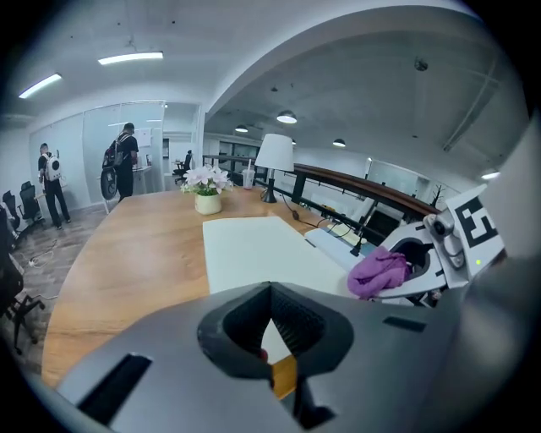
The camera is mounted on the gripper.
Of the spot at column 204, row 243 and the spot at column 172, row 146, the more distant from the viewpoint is the spot at column 172, row 146.
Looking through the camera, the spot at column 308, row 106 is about three hundred seventeen centimetres away.
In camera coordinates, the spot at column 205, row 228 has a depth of thirty centimetres.
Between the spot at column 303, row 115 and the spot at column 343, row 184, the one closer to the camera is the spot at column 343, row 184.
